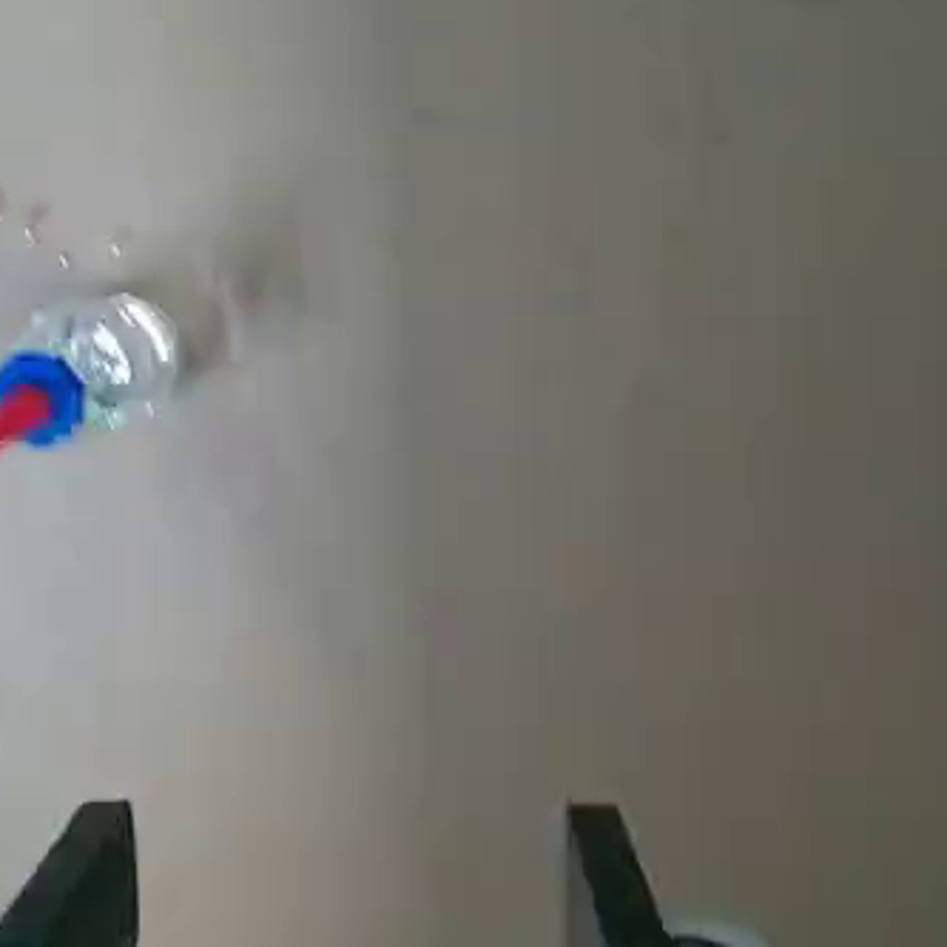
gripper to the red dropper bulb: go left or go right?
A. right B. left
B
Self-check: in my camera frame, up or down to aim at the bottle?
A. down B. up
B
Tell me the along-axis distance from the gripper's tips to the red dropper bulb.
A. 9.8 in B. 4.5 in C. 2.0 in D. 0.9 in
A
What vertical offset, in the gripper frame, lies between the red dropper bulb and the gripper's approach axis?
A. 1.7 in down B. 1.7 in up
B
